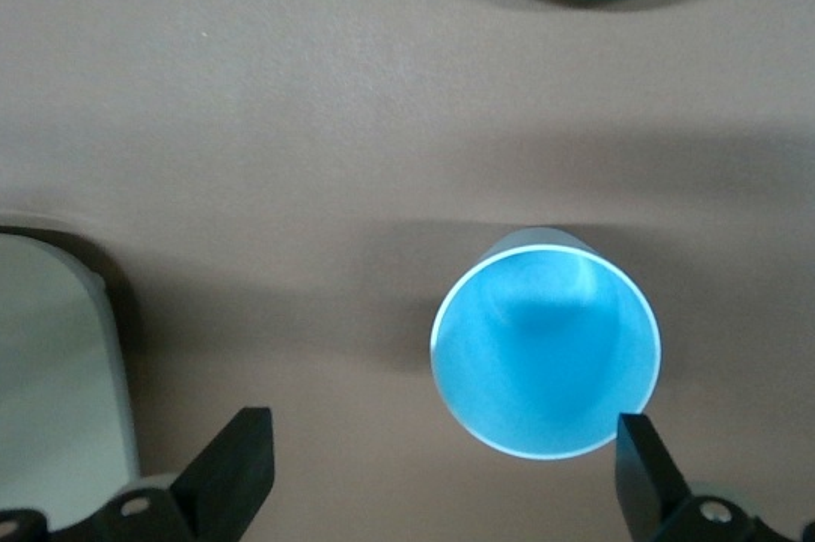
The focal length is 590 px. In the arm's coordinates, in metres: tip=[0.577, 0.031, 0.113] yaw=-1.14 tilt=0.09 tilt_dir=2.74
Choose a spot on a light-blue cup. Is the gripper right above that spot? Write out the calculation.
Light-blue cup: pixel (546, 348)
Spot straight below the gripper: (463, 373)
Offset right in the picture ≈ 0.032 m
Offset up in the picture ≈ -0.011 m (measured parallel to the ground, though from here the point appears above the landing spot)
Picture right, in the arm's axes = (cos(yaw), sin(yaw)) = (cos(-1.14), sin(-1.14)) = (0.418, -0.909)
Picture up, in the arm's axes = (-sin(yaw), cos(yaw)) = (0.909, 0.418)
Move = offset right × picture right + offset up × picture up = 0.032 × (0.418, -0.909) + (-0.011) × (0.909, 0.418) = (0.003, -0.034) m
Goal = tip + move = (0.577, 0.031) + (0.003, -0.034) = (0.580, -0.003) m
Length of the move = √(0.003² + (-0.034)²) = 0.034 m
Lined up (within 0.02 m)? 0.034 ≥ 0.02, so no
